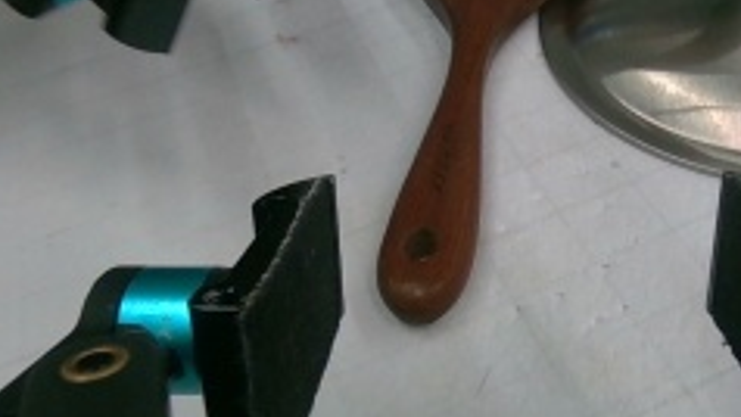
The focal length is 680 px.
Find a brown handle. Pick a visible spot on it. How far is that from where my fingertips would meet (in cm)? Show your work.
Where the fingertips would meet: pixel (511, 236), depth: about 11.2 cm
Brown handle: pixel (428, 250), depth: about 16.9 cm
Forward = object depth - fingertip depth = 16.9 - 11.2 = 5.7 cm
Right of the fingertips: about -1.6 cm
Down from the fingertips: about 0.7 cm
Straight-line distance = sqrt(forward^2 + right^2 + down^2) = sqrt(5.7^2 + (-1.6)^2 + 0.7^2) = 6.0 cm
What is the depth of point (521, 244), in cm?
18.1
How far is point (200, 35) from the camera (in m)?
0.26
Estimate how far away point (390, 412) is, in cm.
15.4
